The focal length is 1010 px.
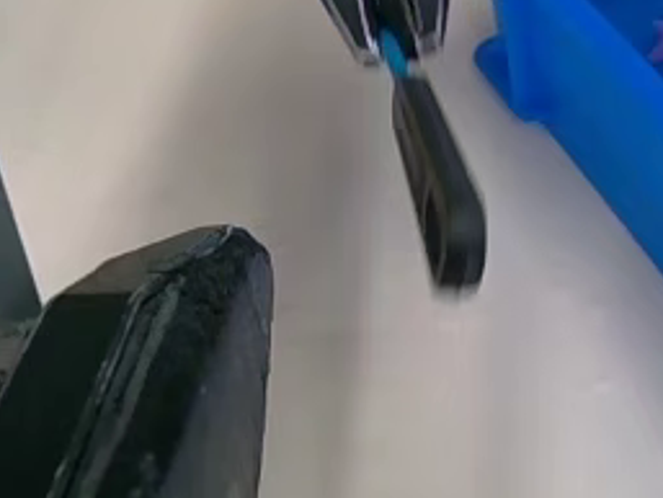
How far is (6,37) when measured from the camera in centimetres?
46.2

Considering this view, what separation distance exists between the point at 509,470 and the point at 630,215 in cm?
8.3

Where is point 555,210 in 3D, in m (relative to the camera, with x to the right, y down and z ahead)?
(0.072, -0.012, 0.320)

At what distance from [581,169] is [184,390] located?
26.8cm

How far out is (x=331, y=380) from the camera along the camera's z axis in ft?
1.026

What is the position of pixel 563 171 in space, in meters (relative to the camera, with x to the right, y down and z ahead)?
(0.076, -0.025, 0.326)

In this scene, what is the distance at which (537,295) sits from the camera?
307mm

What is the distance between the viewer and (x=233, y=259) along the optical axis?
0.089 metres

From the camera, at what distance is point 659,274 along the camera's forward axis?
297mm

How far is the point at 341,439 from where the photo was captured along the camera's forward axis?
0.985 feet

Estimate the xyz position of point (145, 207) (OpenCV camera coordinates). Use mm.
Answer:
(-66, -16, 377)

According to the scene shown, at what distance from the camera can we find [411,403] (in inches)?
11.85

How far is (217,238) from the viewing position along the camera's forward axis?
0.298ft

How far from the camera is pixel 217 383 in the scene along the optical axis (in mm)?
77
